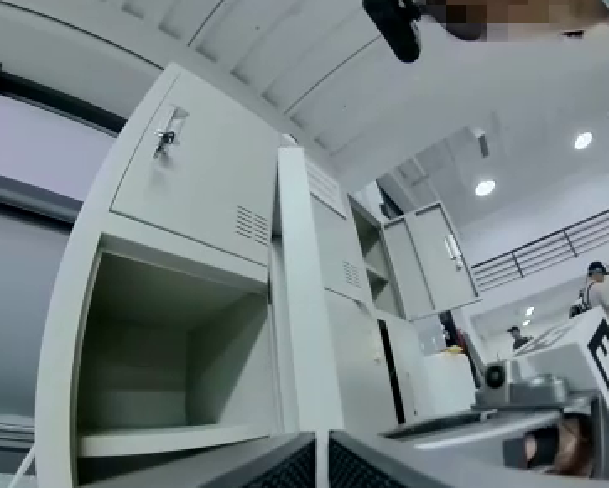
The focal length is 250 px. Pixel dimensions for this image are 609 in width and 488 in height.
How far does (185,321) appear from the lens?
50.6 cm

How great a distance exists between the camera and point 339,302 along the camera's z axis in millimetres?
479

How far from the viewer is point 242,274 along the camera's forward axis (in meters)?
0.348

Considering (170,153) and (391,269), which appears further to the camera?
(391,269)

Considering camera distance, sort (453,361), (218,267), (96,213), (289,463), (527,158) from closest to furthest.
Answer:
(289,463)
(96,213)
(218,267)
(453,361)
(527,158)

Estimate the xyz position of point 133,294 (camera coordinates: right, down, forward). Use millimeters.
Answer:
(-281, 68, 369)

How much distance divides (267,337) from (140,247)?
212 mm

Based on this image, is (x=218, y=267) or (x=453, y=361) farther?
(x=453, y=361)

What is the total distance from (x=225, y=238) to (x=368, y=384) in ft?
1.186

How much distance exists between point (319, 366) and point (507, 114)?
461.8 cm

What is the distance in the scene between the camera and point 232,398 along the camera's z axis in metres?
0.378

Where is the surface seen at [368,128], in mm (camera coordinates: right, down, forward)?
(423, -816, 1727)

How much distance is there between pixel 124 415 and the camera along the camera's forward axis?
0.400 metres

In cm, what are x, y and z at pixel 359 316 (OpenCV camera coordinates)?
(11.8, 15.1, 51.1)

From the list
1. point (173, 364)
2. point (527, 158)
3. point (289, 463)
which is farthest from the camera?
point (527, 158)

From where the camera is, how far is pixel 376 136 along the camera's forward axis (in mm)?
1703

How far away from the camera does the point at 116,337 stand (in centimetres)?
47.3

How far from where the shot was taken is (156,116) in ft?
1.226

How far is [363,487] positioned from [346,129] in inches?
74.54

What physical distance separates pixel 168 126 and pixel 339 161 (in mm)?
1564

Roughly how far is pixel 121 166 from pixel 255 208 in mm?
211

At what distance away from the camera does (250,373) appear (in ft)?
1.190

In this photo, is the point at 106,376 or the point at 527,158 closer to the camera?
the point at 106,376
